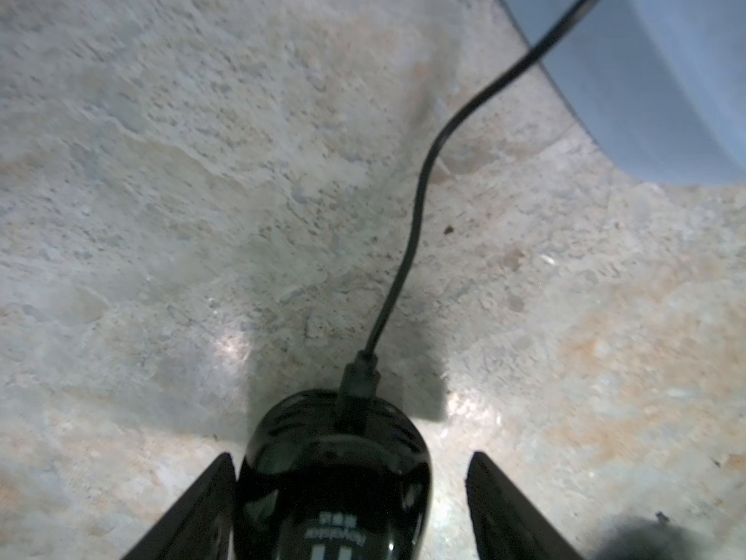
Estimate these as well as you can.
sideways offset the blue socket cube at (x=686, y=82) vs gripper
Roughly 0.06 m to the right for the blue socket cube at (x=686, y=82).
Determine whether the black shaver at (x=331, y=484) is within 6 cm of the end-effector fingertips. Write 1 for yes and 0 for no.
1
